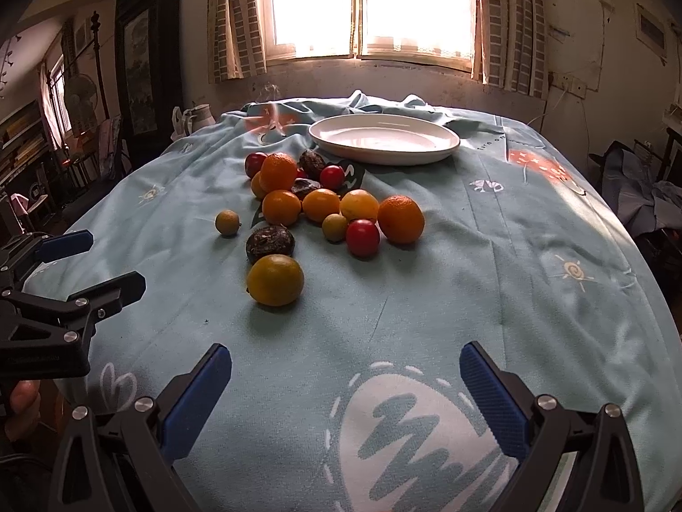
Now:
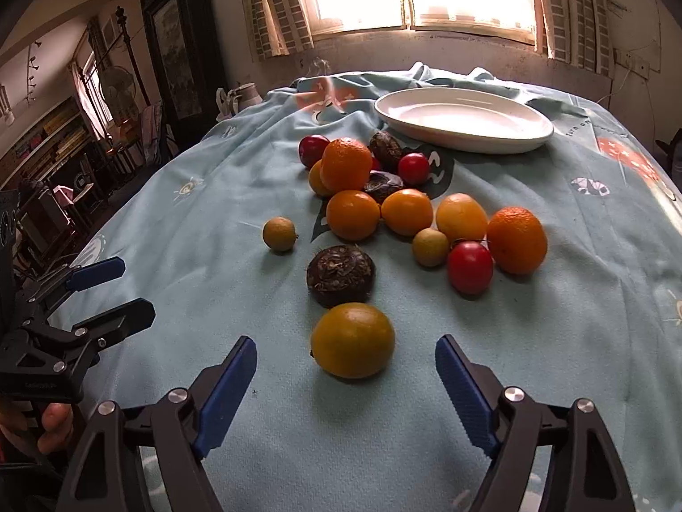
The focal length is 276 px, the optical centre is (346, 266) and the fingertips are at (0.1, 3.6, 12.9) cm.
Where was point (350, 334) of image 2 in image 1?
[271, 269]
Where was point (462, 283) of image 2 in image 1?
[356, 248]
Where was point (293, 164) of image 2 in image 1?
[239, 176]
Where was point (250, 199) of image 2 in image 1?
[204, 202]
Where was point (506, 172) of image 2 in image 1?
[408, 177]
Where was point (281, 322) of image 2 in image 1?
[227, 279]
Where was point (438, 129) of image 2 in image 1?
[357, 147]
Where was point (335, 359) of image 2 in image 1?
[262, 290]
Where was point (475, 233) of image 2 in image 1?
[368, 215]
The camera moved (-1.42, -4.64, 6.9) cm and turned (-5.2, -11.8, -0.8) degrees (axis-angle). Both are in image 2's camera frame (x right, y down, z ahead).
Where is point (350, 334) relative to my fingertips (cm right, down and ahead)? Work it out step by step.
Same point in image 1: (271, 269)
Lens distortion: small
Without the rotation = (271, 269) rotated by (5.2, 11.8, 0.8) degrees = (330, 244)
Disparity in y = 244 − 334 = -90 px
Pixels from centre = 244 − 266 = -22 px
Depth = (focal length × move down − pixels from centre × move ahead) ÷ disparity = (276 × (-4.64) − (-22) × 6.9) ÷ (-90) = (-1280.64 − (-151.8)) ÷ (-90) = -1128.84 ÷ (-90) = 12.5 cm
Right of the camera = (x − centre x) × depth ÷ focal length = (350 − 346) × 12.5 ÷ 276 = 0.2 cm
Down from the camera = (y − centre y) × depth ÷ focal length = (334 − 266) × 12.5 ÷ 276 = 3.1 cm
From the fingertips = (right, down, depth) − fingertips = (0.2, 3.1, 12.5) − (0.1, 3.6, 12.9) = (0.1, -0.5, -0.4) cm
Between the fingers? yes
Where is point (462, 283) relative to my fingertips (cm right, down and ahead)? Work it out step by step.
Same point in image 1: (356, 248)
Lens distortion: small
Without the rotation = (356, 248) rotated by (5.2, 11.8, 0.8) degrees = (415, 222)
Disparity in y = 222 − 283 = -61 px
Pixels from centre = 222 − 266 = -44 px
Depth = (focal length × move down − pixels from centre × move ahead) ÷ disparity = (276 × (-4.64) − (-44) × 6.9) ÷ (-61) = (-1280.64 − (-303.6)) ÷ (-61) = -977.04 ÷ (-61) = 16.0 cm
Right of the camera ≈ 7.2 cm
Down from the camera ≈ 1.0 cm
From the fingertips = (right, down, depth) − fingertips = (7.2, 1.0, 16.0) − (0.1, 3.6, 12.9) = (7.1, -2.6, 3.1) cm
Between the fingers? no
